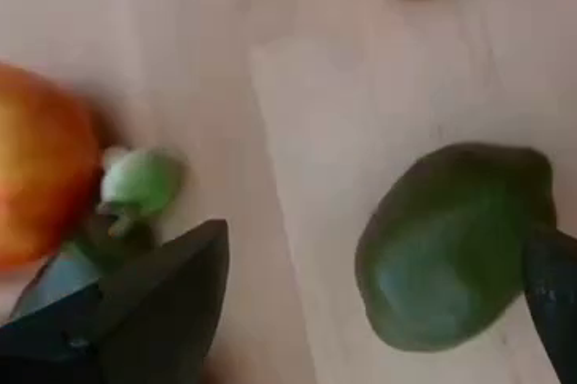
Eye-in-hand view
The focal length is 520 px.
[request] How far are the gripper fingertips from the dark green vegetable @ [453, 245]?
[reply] 1.9 in
